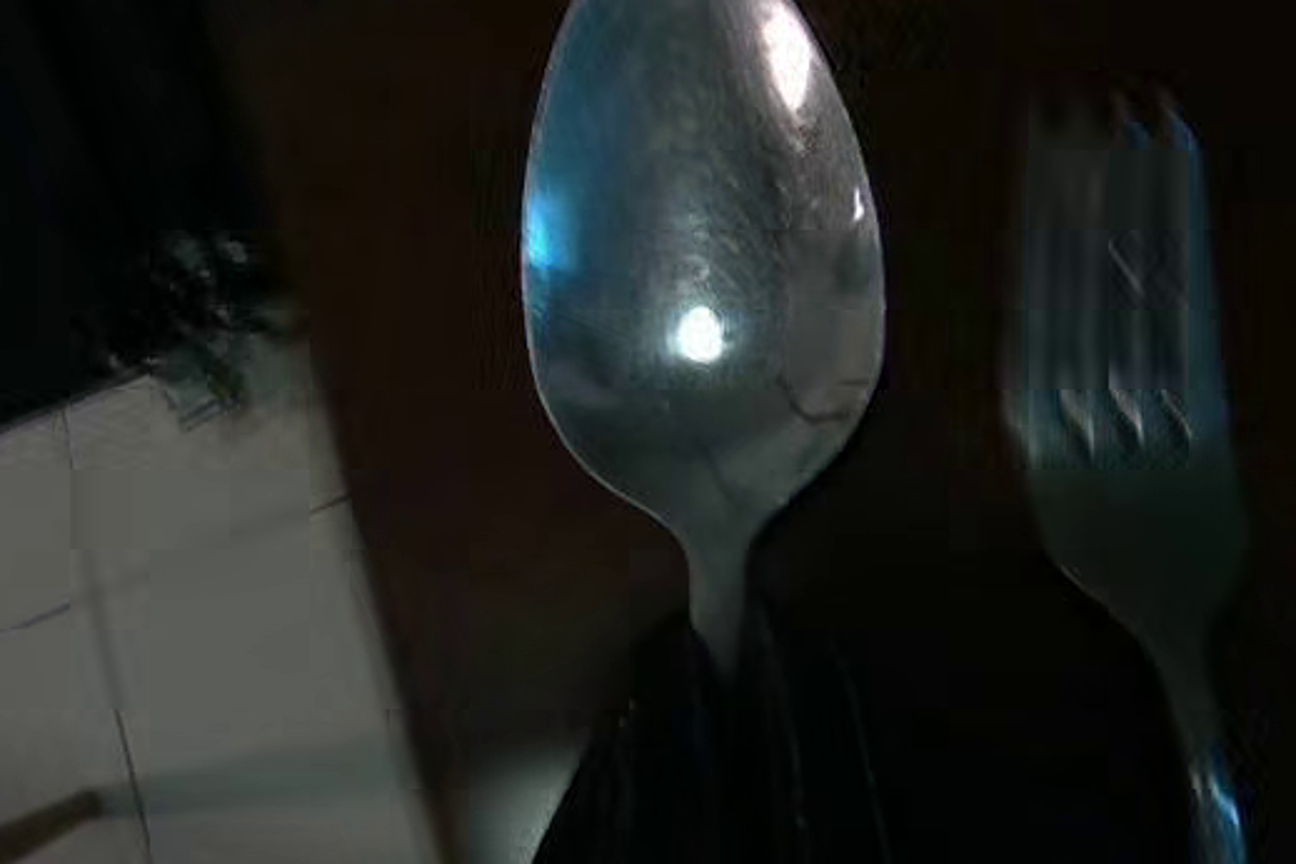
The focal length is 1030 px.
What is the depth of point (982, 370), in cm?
10.7
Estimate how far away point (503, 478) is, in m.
0.12
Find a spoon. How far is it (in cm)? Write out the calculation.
Pixel: (700, 238)
Opposite edges: (521, 296), (883, 276)
Size in the image = sqrt((883 - 521)**2 + (296 - 276)**2) = 363 px
Actual size ~ 3.9 cm
Depth = focal length * actual size / size in the image = 1030 * 3.9 / 363 = 11.1 cm
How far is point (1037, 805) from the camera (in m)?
0.10
